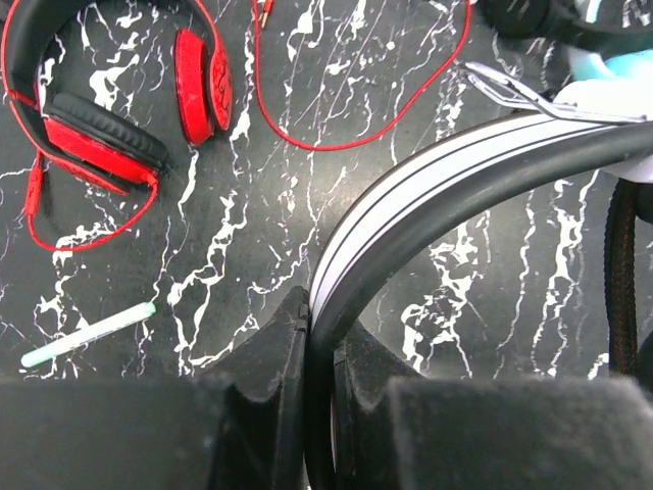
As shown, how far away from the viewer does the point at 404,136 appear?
16.04 inches

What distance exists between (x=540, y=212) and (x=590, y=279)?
0.081 m

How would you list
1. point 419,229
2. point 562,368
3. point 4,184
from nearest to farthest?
point 419,229
point 4,184
point 562,368

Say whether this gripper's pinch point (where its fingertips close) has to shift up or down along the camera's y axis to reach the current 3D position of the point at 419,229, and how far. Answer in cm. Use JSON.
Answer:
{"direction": "up", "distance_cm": 2.2}

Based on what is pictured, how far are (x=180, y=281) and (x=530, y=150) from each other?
1.170 ft

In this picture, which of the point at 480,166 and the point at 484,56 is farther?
the point at 484,56

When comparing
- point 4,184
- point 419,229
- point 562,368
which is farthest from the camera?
point 562,368

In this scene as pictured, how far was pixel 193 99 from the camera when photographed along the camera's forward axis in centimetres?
31.8

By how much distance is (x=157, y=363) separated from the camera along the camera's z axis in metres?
0.398

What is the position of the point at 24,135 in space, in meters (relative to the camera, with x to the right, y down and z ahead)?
(-0.267, -0.097, 0.387)

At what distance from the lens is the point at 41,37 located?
0.368m

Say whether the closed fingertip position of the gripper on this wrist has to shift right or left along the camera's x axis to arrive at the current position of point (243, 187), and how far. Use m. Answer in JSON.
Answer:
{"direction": "left", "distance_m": 0.072}

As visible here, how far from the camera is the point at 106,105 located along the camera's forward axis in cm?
39.1

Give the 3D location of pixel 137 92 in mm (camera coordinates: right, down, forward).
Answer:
(-169, -136, 392)

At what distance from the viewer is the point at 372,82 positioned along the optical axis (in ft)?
1.328

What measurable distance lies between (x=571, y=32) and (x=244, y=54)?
27.9 centimetres

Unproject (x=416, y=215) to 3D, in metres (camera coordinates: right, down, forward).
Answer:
(0.019, -0.006, 0.093)

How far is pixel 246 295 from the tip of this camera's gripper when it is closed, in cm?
26.3

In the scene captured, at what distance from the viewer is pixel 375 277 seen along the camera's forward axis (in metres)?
0.095

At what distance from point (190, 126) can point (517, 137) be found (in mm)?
281

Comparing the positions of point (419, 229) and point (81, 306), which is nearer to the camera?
point (419, 229)

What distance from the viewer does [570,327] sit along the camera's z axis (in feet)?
1.379

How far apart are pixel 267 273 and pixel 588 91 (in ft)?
1.081

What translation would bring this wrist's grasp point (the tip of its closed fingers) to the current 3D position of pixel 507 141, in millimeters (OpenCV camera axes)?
(42, -42, -54)

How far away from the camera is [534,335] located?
418 millimetres

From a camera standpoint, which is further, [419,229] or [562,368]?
[562,368]

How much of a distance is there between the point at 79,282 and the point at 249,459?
1.337ft
